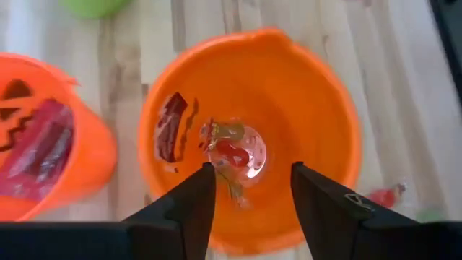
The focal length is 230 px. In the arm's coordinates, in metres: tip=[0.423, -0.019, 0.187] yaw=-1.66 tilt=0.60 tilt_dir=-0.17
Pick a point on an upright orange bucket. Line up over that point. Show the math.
Upright orange bucket: at (317, 108)
Going straight down, the gripper lands at: (234, 184)
Gap right in the image ~ 0.071 m
Gap up in the image ~ 0.065 m
Image right, in the arm's axes = (cos(yaw), sin(yaw)) = (cos(-1.66), sin(-1.66)) = (-0.089, -0.996)
Image up, in the arm's axes = (-sin(yaw), cos(yaw)) = (0.996, -0.089)
Move = gap right * image right + gap up * image up = 0.071 * (-0.089, -0.996) + 0.065 * (0.996, -0.089) = (0.058, -0.077) m
Target = tip + move = (0.423, -0.019) + (0.058, -0.077) = (0.481, -0.096) m
Length of the move = sqrt(0.058**2 + (-0.077)**2) = 0.096 m
Lined up to begin with (within 0.02 m)? 0.096 >= 0.02, so no
